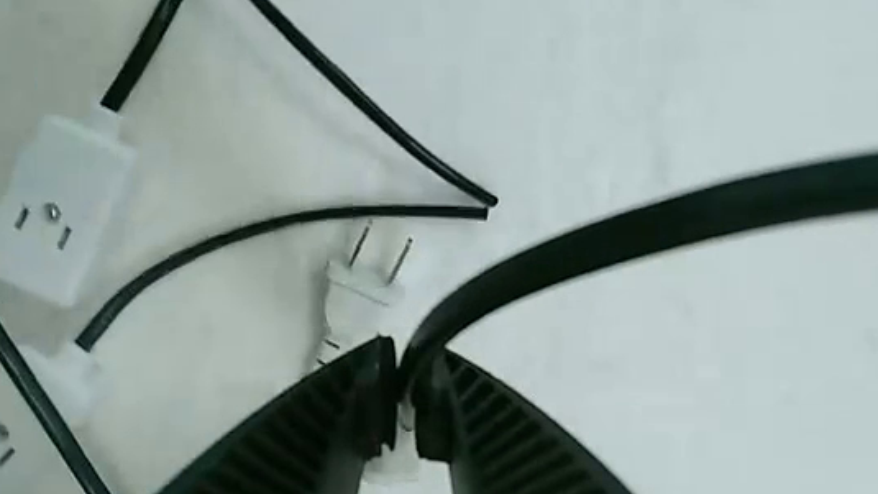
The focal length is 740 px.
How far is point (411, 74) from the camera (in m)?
0.214
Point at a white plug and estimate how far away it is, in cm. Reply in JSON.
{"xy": [61, 204], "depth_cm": 19.7}
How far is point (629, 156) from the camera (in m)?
0.222
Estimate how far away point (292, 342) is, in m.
0.226
